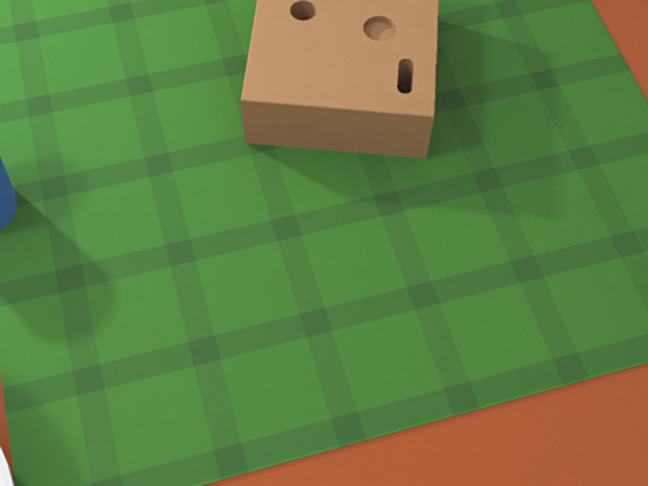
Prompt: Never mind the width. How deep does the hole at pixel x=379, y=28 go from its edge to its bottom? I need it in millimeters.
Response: 5

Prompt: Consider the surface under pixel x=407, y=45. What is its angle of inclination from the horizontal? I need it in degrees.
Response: 0

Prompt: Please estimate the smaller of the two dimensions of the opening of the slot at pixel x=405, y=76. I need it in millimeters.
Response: 8

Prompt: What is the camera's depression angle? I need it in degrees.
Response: 61

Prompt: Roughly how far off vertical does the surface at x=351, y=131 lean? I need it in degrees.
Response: 0

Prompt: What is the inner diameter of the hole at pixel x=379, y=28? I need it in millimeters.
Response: 17

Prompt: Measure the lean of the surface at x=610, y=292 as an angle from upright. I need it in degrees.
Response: 90

